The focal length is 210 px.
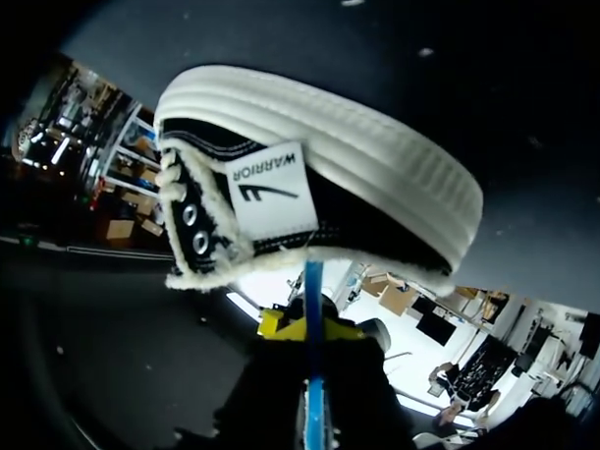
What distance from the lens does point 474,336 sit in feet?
6.021

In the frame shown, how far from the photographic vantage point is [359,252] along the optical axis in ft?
0.235

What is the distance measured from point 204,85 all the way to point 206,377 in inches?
156.97

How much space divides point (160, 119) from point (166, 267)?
4479mm

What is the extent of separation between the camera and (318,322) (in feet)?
0.257

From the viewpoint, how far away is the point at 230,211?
9.0cm

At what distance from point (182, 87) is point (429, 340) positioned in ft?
11.911

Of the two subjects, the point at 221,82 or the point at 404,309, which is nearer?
the point at 221,82

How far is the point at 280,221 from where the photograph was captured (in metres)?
0.081

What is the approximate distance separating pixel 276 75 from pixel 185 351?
403.6 cm

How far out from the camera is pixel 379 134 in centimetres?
6.8

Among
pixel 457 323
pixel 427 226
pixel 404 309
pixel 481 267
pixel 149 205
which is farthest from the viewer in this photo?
pixel 149 205

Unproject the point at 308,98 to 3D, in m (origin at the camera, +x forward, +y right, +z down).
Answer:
(0.075, 0.003, -0.053)

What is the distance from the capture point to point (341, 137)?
0.071 meters

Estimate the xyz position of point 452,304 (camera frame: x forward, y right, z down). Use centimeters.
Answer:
(234.5, 232.2, 117.3)

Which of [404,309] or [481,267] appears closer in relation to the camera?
[481,267]

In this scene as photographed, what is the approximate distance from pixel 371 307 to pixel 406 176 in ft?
10.646

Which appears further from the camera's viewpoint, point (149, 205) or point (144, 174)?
point (149, 205)

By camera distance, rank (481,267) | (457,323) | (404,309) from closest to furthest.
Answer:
(481,267), (404,309), (457,323)

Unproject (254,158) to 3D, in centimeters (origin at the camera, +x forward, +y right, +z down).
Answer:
(7.9, -1.8, -2.7)

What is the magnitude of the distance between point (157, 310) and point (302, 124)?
4.178m

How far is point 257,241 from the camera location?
8.5cm

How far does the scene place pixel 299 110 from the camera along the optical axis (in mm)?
76
